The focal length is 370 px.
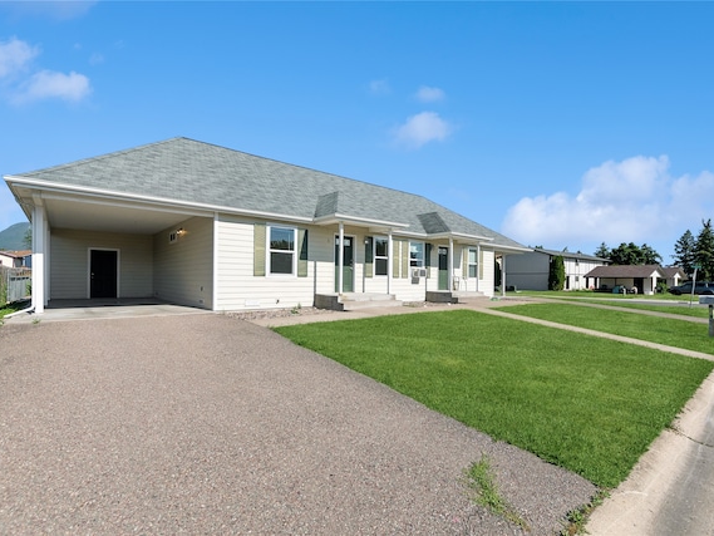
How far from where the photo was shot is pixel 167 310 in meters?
11.3

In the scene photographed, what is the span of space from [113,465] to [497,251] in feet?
72.9

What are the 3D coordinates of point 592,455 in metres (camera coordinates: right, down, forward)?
(2.35, 1.86, 3.75)

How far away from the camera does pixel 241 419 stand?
13.2 feet

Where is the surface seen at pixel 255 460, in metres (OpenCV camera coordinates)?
(-0.89, 1.67, 3.26)

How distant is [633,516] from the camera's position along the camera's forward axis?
3.00 meters

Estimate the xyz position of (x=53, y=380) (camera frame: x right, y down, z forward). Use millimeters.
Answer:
(-3904, 1451, 4793)

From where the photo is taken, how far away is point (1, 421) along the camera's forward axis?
3.66 m

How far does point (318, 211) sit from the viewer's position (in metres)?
13.6

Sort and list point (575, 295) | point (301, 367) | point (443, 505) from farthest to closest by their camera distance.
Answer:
point (575, 295) > point (301, 367) > point (443, 505)

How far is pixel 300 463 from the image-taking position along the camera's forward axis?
10.7ft

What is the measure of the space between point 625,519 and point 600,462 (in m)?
0.73

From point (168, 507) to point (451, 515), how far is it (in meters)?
2.01

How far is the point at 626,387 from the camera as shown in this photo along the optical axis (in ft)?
19.4

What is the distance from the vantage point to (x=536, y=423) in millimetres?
4323

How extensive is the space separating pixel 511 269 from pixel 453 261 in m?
34.3

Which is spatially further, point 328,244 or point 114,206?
point 328,244

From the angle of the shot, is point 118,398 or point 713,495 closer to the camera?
point 713,495

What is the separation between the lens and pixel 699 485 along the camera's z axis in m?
3.59

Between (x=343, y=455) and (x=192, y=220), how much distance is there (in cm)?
1147

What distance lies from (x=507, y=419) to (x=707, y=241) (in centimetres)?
8488

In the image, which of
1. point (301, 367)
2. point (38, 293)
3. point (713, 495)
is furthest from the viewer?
point (38, 293)

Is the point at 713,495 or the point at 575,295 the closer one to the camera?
the point at 713,495
